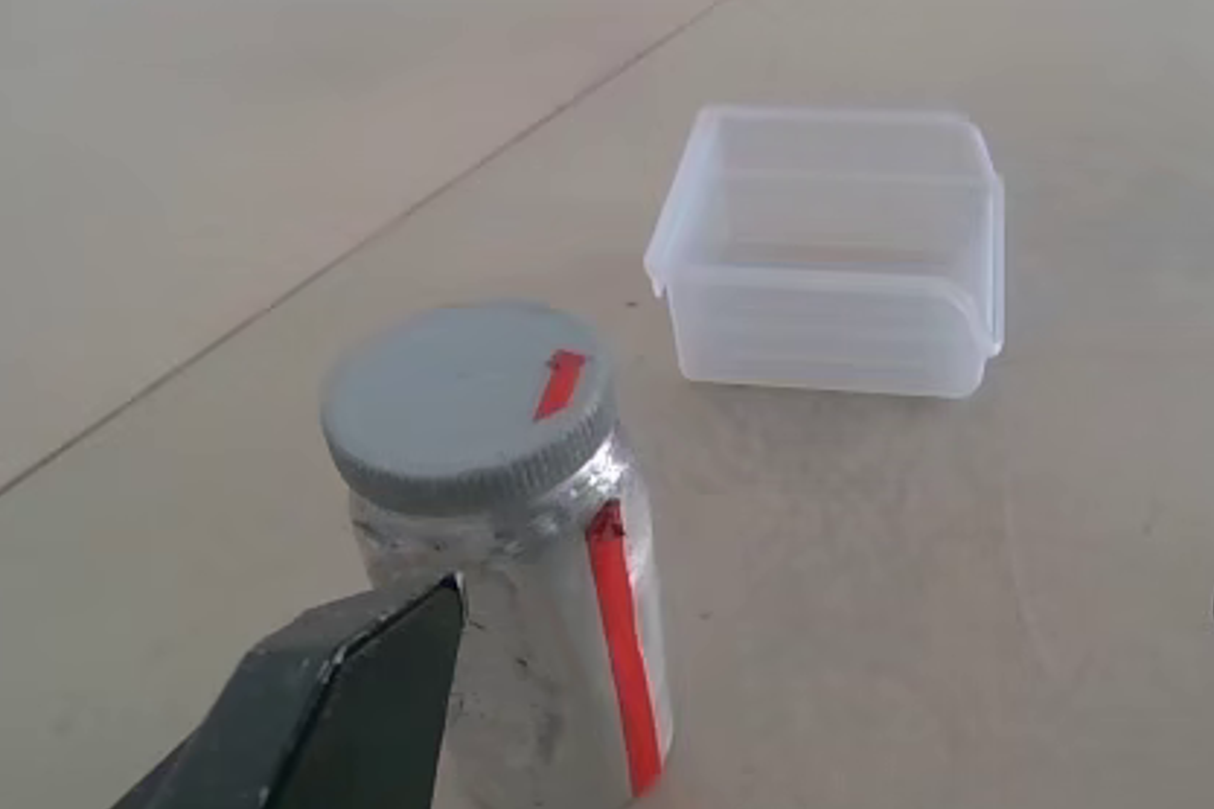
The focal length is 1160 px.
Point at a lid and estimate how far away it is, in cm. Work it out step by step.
Position in the image: (467, 408)
Edges: (323, 428), (609, 390)
Size in the image = √((609 - 323)² + (428 - 390)²) = 289 px
True size ≈ 4.6 cm
Depth = focal length · true size / size in the image = 1160 · 4.6 / 289 = 18.5 cm
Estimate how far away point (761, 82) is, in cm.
48.5
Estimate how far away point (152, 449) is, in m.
0.343
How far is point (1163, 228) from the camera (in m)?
0.396
